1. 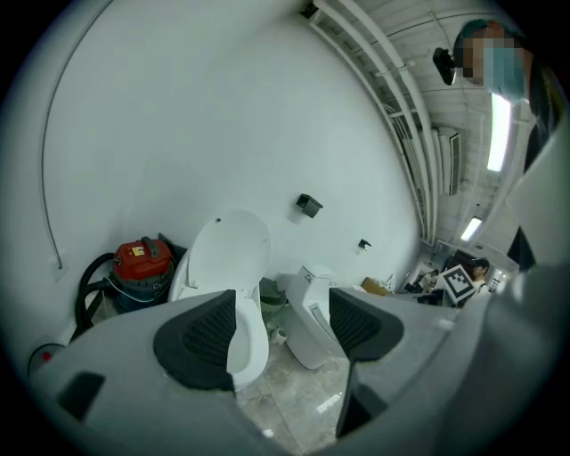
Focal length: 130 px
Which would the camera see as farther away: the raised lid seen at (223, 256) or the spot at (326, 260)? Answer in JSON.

{"result": "spot at (326, 260)"}

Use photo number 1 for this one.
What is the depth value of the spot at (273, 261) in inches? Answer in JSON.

{"result_in": 45.8}

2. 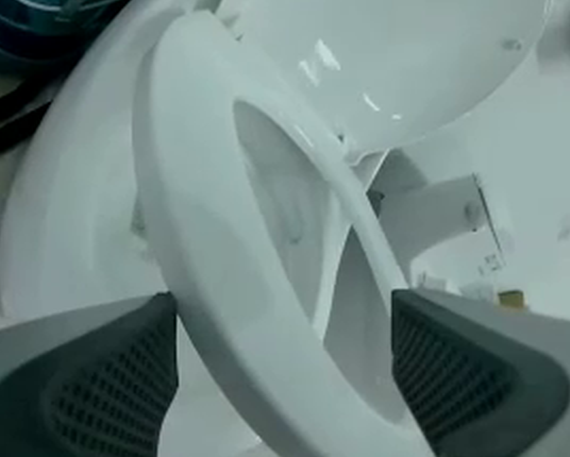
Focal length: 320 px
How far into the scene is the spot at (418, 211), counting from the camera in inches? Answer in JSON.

{"result_in": 35.6}

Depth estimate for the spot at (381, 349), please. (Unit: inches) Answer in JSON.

{"result_in": 34.2}

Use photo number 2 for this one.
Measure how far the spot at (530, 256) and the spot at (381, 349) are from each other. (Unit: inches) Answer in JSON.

{"result_in": 53.7}

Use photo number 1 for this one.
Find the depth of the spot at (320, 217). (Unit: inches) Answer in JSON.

{"result_in": 48.4}

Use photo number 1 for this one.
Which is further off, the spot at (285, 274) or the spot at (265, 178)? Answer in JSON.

{"result": "spot at (285, 274)"}

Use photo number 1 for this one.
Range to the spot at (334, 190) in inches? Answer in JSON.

{"result_in": 47.5}

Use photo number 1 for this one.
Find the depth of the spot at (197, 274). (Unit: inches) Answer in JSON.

{"result_in": 20.5}

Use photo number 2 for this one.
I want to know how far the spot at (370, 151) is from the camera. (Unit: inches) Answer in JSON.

{"result_in": 19.5}

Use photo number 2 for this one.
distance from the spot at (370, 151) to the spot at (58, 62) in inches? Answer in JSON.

{"result_in": 23.6}

